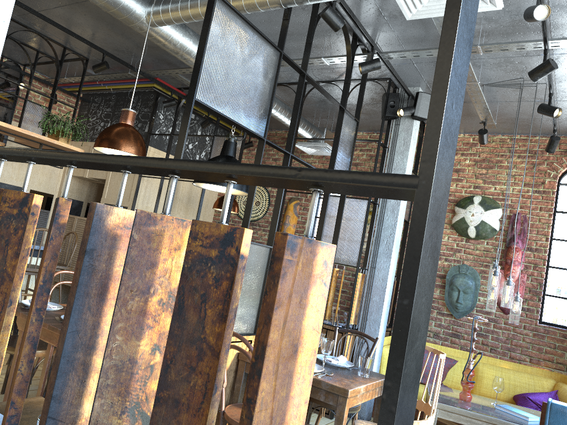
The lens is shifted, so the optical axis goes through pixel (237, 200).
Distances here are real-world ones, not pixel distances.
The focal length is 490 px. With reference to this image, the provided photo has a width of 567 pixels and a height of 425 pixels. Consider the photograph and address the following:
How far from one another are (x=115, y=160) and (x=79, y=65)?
640 centimetres

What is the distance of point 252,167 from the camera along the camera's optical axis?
1.36ft

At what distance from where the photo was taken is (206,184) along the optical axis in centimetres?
459

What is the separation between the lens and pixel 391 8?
361cm

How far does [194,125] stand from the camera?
7.44 m

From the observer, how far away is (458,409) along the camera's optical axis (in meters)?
3.77

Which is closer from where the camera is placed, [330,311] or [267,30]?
[267,30]

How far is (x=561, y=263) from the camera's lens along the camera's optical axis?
17.5ft

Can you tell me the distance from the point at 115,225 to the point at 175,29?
3.75 metres

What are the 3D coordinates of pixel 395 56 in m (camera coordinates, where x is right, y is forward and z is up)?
(1.31, 4.05, 1.19)

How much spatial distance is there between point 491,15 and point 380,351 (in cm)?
310

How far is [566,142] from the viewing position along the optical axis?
542cm

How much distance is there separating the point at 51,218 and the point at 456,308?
589 centimetres

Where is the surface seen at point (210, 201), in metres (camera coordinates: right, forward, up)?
(-0.43, 7.92, -0.03)

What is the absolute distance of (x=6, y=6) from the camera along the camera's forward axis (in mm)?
806

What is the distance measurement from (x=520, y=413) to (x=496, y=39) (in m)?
2.93

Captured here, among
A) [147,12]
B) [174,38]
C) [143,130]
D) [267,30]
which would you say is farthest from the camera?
[143,130]

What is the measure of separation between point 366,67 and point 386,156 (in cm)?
137

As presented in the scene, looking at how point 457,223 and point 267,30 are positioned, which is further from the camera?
point 457,223

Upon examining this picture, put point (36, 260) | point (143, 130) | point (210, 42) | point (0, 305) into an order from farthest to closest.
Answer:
point (143, 130) > point (36, 260) > point (210, 42) > point (0, 305)

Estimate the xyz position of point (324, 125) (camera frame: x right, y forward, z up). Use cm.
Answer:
(123, 692, 105)

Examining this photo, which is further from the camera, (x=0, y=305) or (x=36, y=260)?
(x=36, y=260)

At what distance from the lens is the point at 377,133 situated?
669 cm
